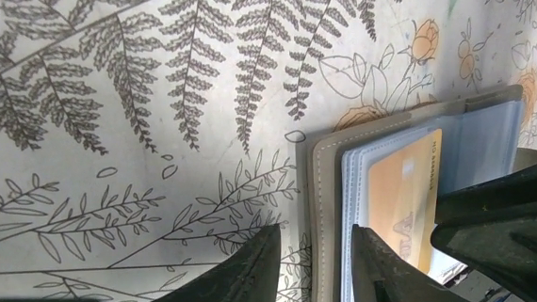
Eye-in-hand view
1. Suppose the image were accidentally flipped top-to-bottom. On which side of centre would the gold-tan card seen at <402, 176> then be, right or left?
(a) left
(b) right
b
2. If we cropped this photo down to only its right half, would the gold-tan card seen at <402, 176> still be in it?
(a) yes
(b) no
a
